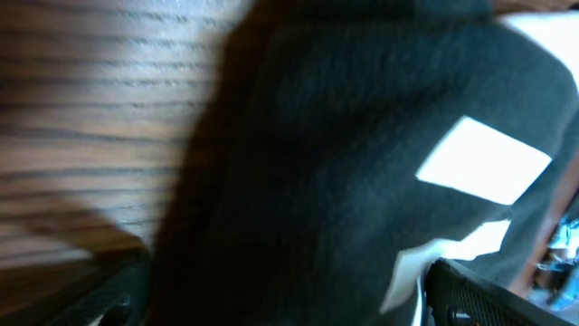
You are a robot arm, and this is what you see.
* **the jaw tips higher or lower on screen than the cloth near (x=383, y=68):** Lower.
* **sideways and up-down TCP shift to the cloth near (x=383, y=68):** 22 mm to the right, 63 mm up.
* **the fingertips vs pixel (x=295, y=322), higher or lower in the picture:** Higher.
